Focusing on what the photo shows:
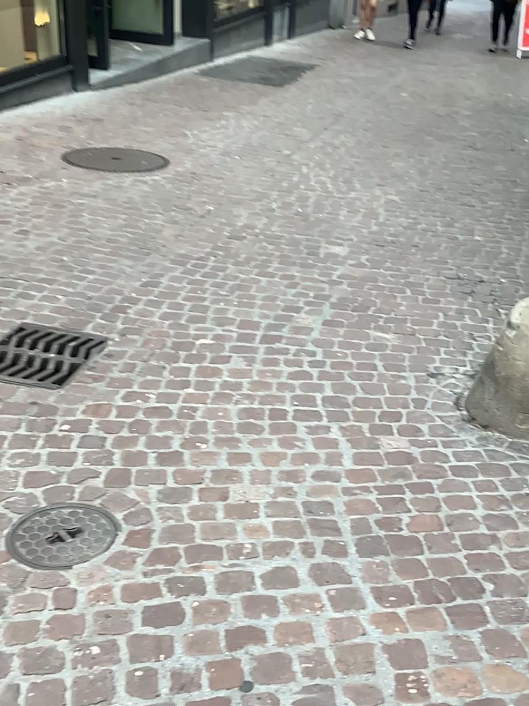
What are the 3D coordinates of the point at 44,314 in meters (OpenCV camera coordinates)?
(-0.93, -0.16, 3.96)

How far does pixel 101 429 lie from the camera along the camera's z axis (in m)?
3.07

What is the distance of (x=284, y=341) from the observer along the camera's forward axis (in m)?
3.79

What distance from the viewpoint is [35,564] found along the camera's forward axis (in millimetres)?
2380

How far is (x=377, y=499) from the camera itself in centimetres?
269

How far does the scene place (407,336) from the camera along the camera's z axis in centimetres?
387

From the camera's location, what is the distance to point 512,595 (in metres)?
2.28

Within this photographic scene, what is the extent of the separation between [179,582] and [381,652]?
21.6 inches

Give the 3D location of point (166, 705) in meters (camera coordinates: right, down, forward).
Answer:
(-0.21, 0.74, 1.93)

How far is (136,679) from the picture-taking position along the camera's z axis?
6.57ft

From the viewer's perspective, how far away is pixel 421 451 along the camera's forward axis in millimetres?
2951

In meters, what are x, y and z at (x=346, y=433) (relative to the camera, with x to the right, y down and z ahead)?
(0.27, 0.26, 3.06)

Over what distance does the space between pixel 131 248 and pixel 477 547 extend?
279 cm

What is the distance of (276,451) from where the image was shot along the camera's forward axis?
116 inches
